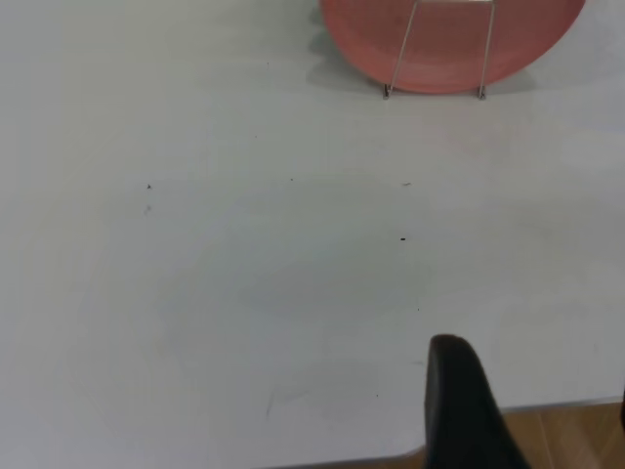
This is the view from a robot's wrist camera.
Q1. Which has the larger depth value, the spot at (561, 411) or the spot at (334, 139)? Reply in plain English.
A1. I'd go with the spot at (334, 139).

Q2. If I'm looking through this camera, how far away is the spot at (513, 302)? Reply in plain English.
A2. That's 17.9 inches.

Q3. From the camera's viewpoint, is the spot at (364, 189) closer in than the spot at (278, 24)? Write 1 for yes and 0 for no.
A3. 1

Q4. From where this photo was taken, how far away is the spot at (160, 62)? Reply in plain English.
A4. 22.3 inches from the camera.

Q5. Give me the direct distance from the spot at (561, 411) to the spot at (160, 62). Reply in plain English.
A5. Somewhere around 17.8 inches.

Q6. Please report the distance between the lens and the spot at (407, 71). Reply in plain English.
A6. Depth: 20.7 inches.

